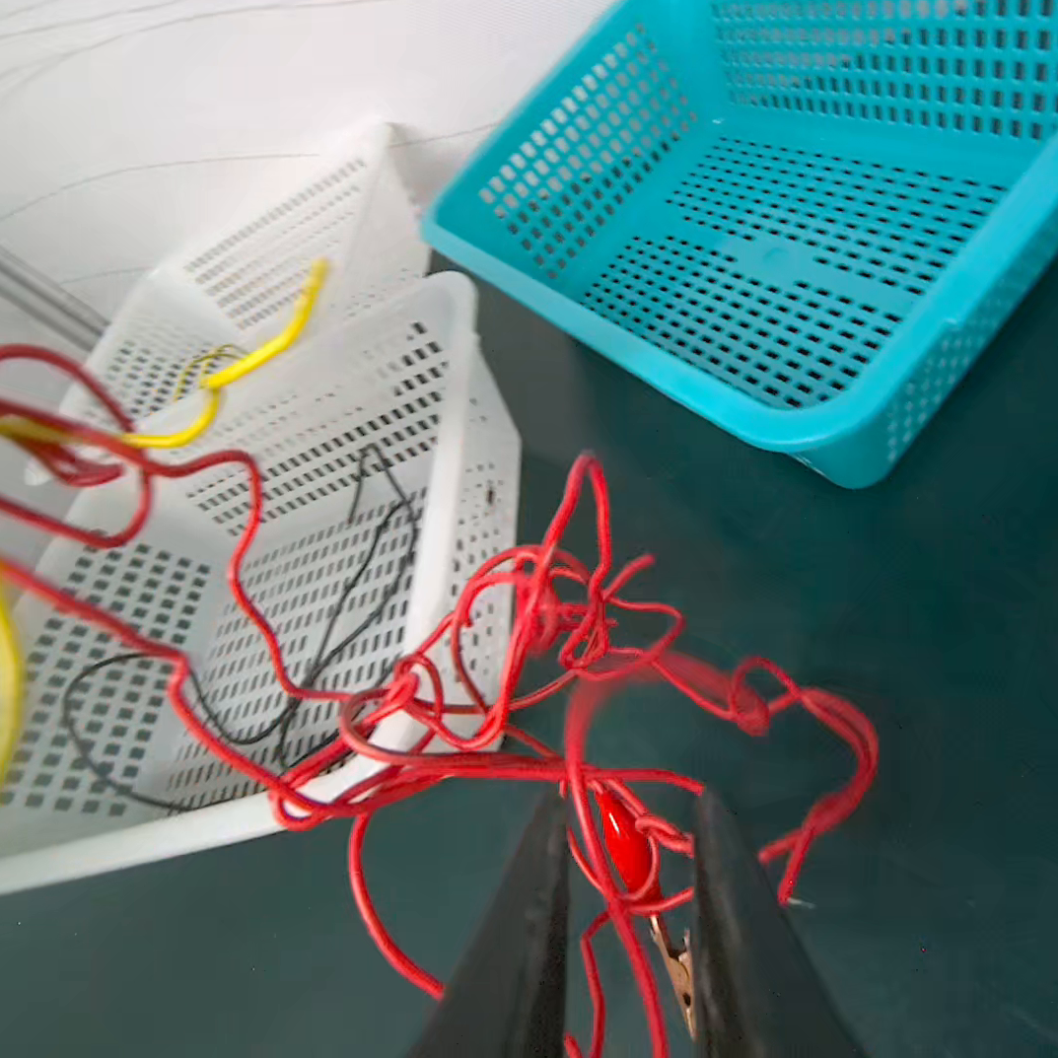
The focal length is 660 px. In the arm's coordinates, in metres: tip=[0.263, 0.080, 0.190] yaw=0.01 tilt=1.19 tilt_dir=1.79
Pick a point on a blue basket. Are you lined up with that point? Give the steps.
Blue basket: pixel (783, 194)
Where the gripper would land if it went straight down: (874, 946)
Gap right in the image ≈ 0.030 m (measured parallel to the ground, though from here the point appears left of the landing spot)
Gap up in the image ≈ 0.383 m
Image right, in the arm's axes = (cos(yaw), sin(yaw)) = (cos(0.01), sin(0.01)) = (1.000, 0.010)
Image up, in the arm's axes = (-sin(yaw), cos(yaw)) = (-0.010, 1.000)
Move = gap right · image right + gap up · image up = 0.030 · (1.000, 0.010) + 0.383 · (-0.010, 1.000) = (0.026, 0.383) m
Target = tip + move = (0.263, 0.080) + (0.026, 0.383) = (0.289, 0.463) m
Length of the move = √(0.026² + 0.383²) = 0.384 m
Lined up (within 0.02 m)? 0.384 ≥ 0.02, so no
